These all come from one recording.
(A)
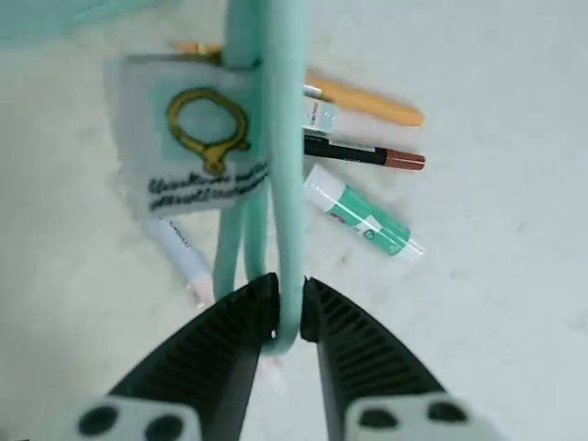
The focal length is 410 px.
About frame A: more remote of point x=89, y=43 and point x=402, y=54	point x=402, y=54
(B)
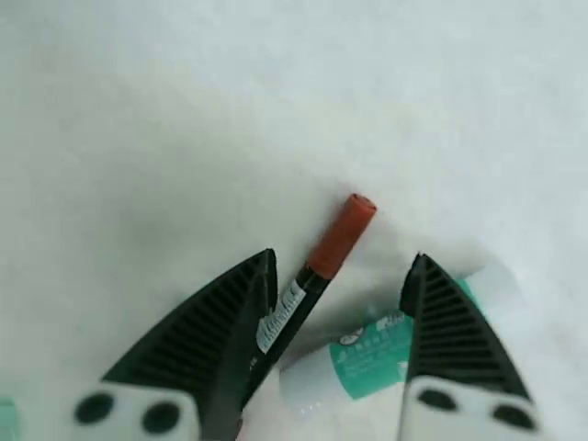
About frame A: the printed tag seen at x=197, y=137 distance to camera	192 mm
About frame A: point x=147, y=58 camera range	212 mm
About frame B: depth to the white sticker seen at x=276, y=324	156 mm
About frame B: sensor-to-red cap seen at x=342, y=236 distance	141 mm
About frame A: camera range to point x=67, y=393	220 mm
